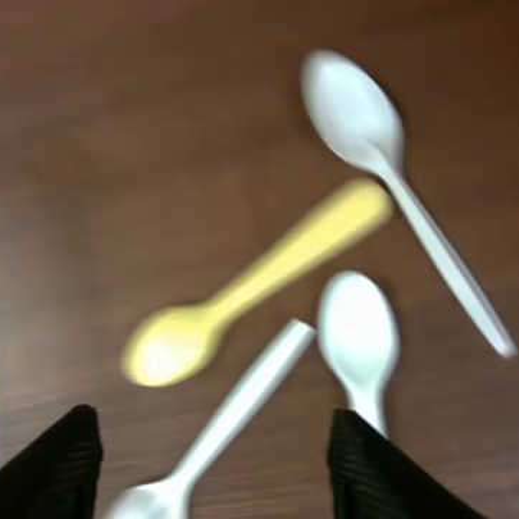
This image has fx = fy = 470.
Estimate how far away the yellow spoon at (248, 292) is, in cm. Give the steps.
Real size ≈ 16.3 cm
Endpoints: (127, 375), (388, 198)
Size in the image = √((388 - 127)² + (375 - 198)²) = 315 px
Depth = focal length · real size / size in the image = 470 · 16.3 / 315 = 24.3 cm
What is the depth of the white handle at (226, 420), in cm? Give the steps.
Real size ≈ 10.2 cm
Endpoints: (178, 481), (305, 325)
Size in the image = √((305 - 178)² + (481 - 325)²) = 201 px
Depth = focal length · real size / size in the image = 470 · 10.2 / 201 = 23.9 cm
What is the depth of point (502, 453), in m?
0.212
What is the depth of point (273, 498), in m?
0.227
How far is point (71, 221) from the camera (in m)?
0.269
